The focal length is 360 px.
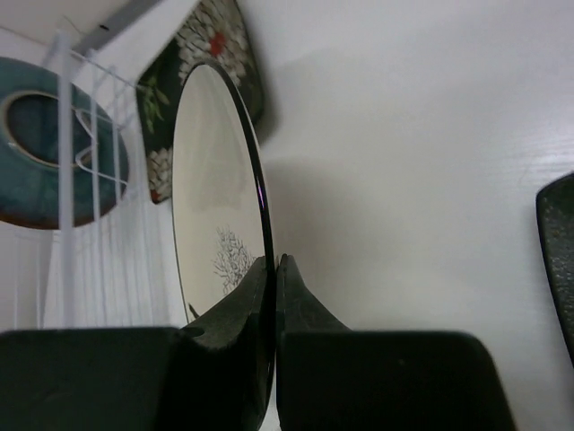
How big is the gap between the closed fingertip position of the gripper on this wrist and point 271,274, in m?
0.027

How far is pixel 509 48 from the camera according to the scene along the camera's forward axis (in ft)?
0.695

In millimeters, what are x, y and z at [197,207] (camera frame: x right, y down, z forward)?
(-63, -7, 245)

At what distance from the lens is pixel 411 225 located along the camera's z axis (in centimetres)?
23.9

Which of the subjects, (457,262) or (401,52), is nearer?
(457,262)

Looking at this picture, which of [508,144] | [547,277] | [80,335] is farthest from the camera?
[508,144]

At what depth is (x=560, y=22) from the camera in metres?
0.197

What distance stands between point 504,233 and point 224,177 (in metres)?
0.163

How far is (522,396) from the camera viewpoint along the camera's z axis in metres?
0.188

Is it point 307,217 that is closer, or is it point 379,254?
point 379,254

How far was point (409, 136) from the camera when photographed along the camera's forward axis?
0.247 meters

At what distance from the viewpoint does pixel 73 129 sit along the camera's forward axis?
1.342 ft

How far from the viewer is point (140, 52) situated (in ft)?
1.814

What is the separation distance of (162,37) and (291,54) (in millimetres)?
279

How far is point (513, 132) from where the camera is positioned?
20.6 cm

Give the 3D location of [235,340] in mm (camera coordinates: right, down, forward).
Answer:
(-10, 22, 63)

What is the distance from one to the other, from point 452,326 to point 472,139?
11.6 centimetres

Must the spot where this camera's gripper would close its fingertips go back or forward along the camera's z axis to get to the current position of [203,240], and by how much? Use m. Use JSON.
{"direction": "forward", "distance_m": 0.097}

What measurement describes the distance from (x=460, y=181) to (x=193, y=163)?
0.568 feet

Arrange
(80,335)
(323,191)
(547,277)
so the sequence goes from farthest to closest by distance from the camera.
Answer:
(323,191)
(547,277)
(80,335)

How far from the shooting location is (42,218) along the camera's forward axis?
0.369m

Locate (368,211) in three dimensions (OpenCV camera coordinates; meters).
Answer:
(0.058, -0.005, 0.260)

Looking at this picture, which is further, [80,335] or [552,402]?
[552,402]

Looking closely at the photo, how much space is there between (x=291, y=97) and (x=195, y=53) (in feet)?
0.545

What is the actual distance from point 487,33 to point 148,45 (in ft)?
1.596

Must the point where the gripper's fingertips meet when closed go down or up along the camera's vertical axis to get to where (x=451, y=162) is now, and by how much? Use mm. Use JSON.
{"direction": "up", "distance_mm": 55}

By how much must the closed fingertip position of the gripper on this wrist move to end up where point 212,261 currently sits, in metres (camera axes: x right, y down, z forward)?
(-0.046, 0.010, 0.087)
